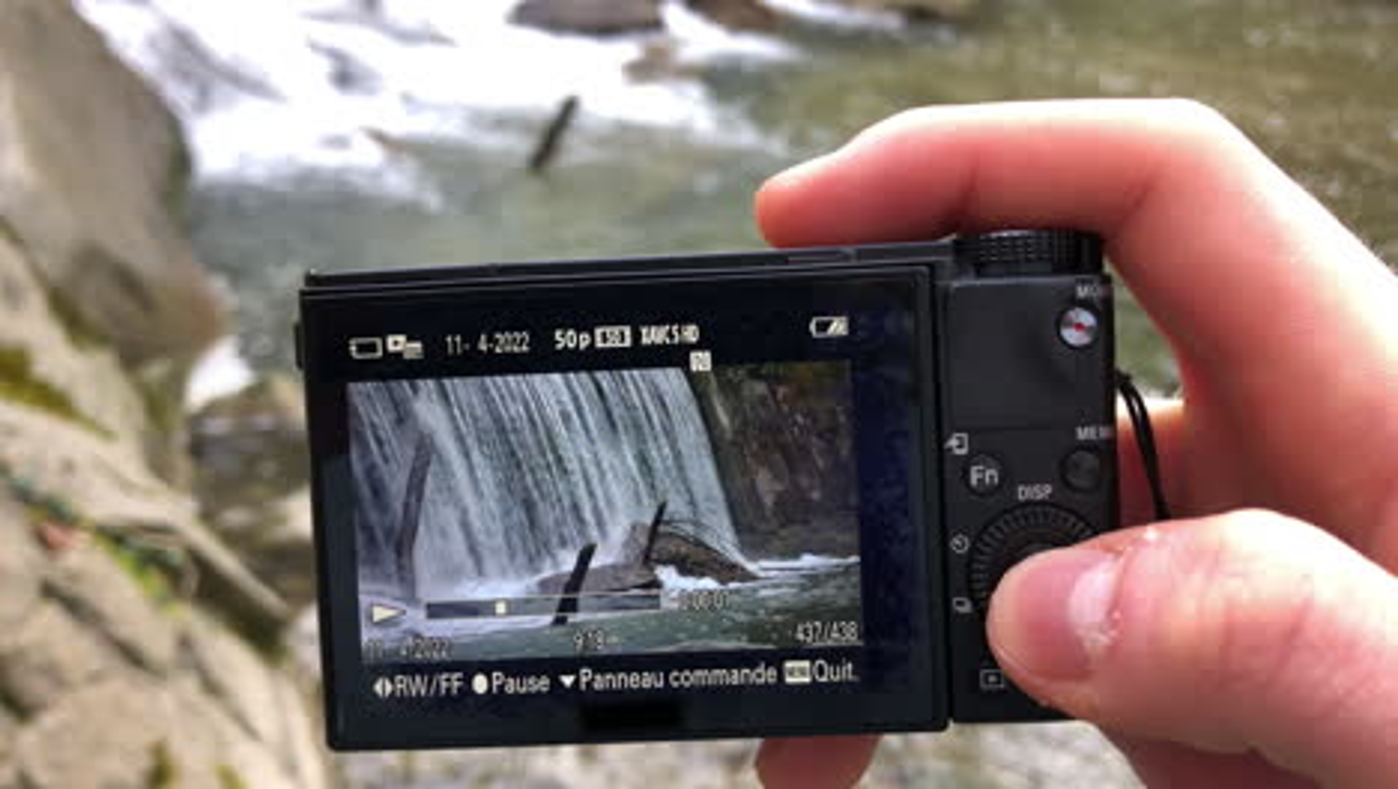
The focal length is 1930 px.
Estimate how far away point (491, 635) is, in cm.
24.4
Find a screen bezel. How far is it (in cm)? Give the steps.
Location: (637, 709)
Endpoints: (315, 506), (930, 548)
Size in pixels = sqrt((930 - 315)**2 + (548 - 506)**2) = 616 px
Physical size ~ 7.8 cm
Distance from the camera = focal length * physical size / size in pixels = 1930 * 7.8 / 616 = 24.4 cm
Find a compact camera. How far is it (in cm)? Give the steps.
Location: (700, 488)
Endpoints: (318, 542), (1112, 422)
Size in pixels = sqrt((1112 - 318)**2 + (542 - 422)**2) = 803 px
Physical size ~ 10.1 cm
Distance from the camera = focal length * physical size / size in pixels = 1930 * 10.1 / 803 = 24.3 cm
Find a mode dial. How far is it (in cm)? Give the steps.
Location: (1032, 252)
Endpoints: (957, 252), (1100, 252)
Size in pixels = 1100 - 957 = 143 px
Physical size ~ 1.8 cm
Distance from the camera = focal length * physical size / size in pixels = 1930 * 1.8 / 143 = 24.3 cm
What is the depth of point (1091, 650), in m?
0.218
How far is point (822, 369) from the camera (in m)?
0.241
